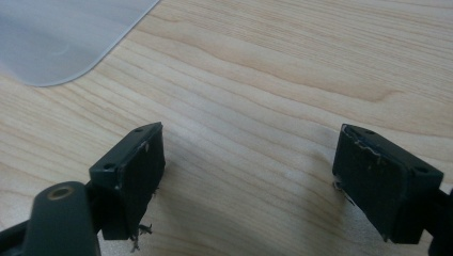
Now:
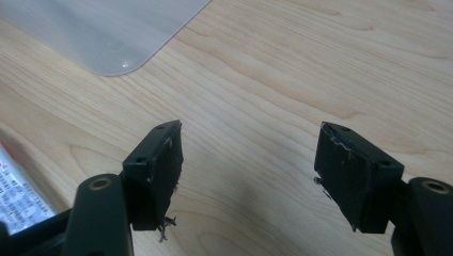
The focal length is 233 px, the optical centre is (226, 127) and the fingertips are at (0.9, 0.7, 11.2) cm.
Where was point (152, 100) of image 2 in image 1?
[107, 111]
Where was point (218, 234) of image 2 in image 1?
out of view
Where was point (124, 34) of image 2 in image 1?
[70, 32]
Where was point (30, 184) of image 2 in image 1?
out of view
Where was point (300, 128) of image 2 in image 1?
[316, 122]
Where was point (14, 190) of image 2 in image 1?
out of view
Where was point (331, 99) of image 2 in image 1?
[352, 78]
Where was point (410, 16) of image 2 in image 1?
out of view
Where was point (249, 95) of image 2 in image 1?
[240, 87]
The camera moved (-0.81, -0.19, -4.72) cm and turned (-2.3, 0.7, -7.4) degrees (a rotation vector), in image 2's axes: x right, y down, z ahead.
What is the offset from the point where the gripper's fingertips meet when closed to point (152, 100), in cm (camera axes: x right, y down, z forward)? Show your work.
In image 1: (107, 111)
Lens distortion: small
Corrected for the turn = (107, 111) rotated by (2.3, -0.7, 7.4) degrees = (107, 86)
Disparity in x = 107 − 152 = -45 px
Pixels from centre = 107 − 226 = -119 px
Depth = (focal length × move right − pixels from centre × move ahead) / disparity = (233 × (-0.81) − (-119) × (-4.72)) / (-45) = (-188.73 − 561.68) / (-45) = -750.41 / (-45) = 16.7 cm
Right of the camera = (x − centre x) × depth / focal length = (152 − 226) × 16.7 / 233 = -5.3 cm
Down from the camera = (y − centre y) × depth / focal length = (100 − 127) × 16.7 / 233 = -1.9 cm
Offset = (right, down, depth) − fingertips = (-5.3, -1.9, 16.7) − (0.9, 0.7, 11.2) = (-6.2, -2.6, 5.5) cm
Between the fingers? no
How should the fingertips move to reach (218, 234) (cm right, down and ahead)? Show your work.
In image 1: out of view, so can't triangulate
Depth by eye ≈ 13.0 cm
Right of the camera = (x − centre x) × depth / focal length = (218 − 226) × 13.0 / 233 = -0.4 cm
Down from the camera = (y − centre y) × depth / focal length = (234 − 127) × 13.0 / 233 = 6.0 cm
Offset = (right, down, depth) − fingertips = (-0.4, 6.0, 13.0) − (0.9, 0.7, 11.2) = (-1.3, 5.3, 1.8) cm
Between the fingers? no
